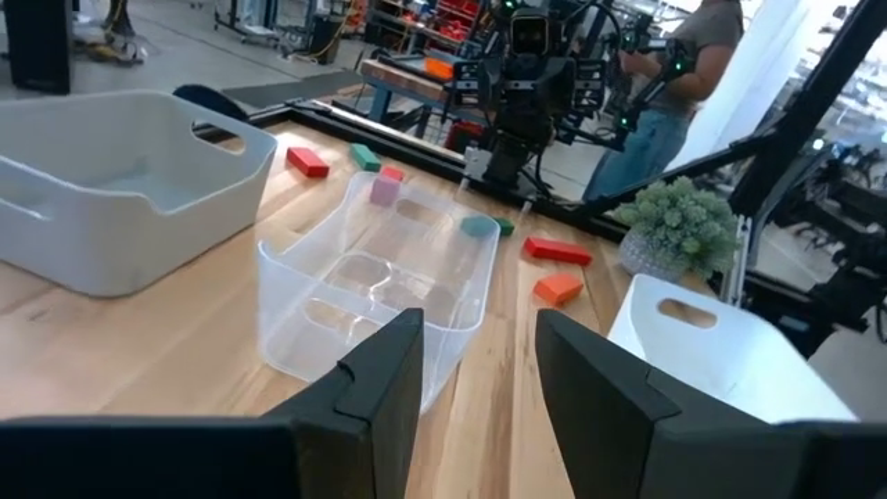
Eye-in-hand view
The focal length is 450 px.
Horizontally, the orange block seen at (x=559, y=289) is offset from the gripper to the right.
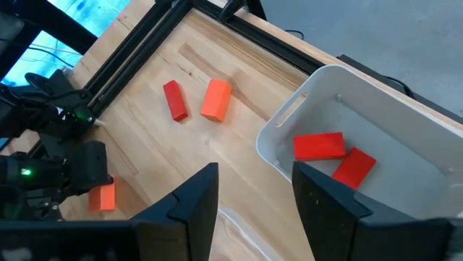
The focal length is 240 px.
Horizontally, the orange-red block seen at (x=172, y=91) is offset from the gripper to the left.
